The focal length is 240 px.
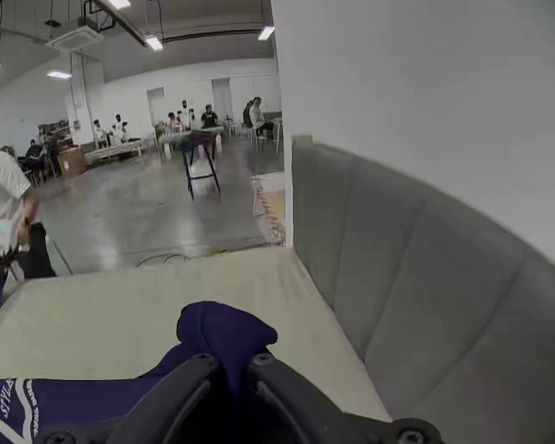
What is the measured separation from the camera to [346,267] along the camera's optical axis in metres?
0.484

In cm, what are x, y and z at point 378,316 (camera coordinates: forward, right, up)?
(37.9, 18.1, -15.9)

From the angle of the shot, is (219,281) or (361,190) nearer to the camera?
(361,190)

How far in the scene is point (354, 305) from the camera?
464mm

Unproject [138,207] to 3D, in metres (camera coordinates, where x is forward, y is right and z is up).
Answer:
(2.692, -1.728, 0.203)

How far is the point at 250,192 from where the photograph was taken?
9.501 feet

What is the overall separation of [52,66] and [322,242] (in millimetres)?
8776

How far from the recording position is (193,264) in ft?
2.518

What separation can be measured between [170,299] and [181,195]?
260.2 centimetres

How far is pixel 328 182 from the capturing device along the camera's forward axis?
0.522 meters

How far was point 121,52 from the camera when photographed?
4703mm

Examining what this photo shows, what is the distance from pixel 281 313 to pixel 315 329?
97 millimetres

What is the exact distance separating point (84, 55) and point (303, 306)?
8.286 meters

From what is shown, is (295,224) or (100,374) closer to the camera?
(100,374)

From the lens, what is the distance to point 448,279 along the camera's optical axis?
24.0 centimetres

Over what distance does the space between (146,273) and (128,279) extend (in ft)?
0.209

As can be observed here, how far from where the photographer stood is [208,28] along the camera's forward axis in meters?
5.273

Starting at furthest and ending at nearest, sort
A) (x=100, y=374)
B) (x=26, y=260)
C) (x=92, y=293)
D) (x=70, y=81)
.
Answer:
(x=70, y=81)
(x=26, y=260)
(x=92, y=293)
(x=100, y=374)

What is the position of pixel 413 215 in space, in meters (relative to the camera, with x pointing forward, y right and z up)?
(0.295, 0.182, 0.011)

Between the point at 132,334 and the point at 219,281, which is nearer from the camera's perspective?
the point at 132,334

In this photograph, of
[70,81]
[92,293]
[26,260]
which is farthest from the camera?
[70,81]

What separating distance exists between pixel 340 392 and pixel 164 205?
2.828 metres

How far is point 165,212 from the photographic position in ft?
8.209
